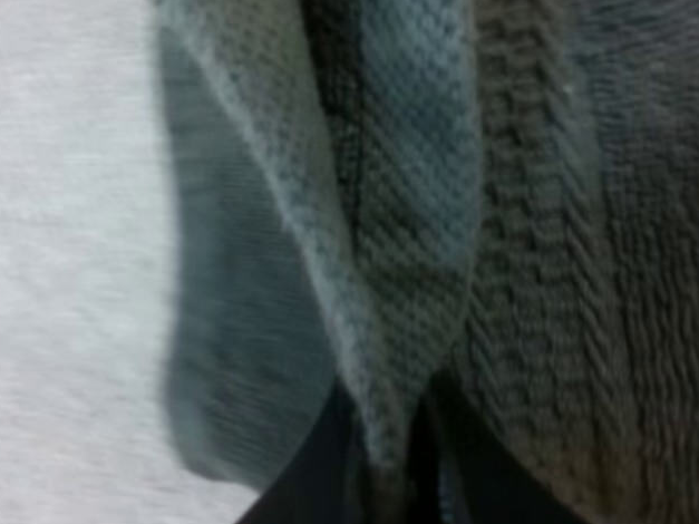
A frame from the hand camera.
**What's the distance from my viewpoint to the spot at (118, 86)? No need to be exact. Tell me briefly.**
Depth: 211 mm.

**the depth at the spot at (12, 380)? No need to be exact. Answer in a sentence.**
The spot at (12, 380) sits about 257 mm away.

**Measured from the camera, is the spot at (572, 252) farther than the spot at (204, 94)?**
no

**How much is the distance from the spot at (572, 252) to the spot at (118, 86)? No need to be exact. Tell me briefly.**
About 149 mm apart.

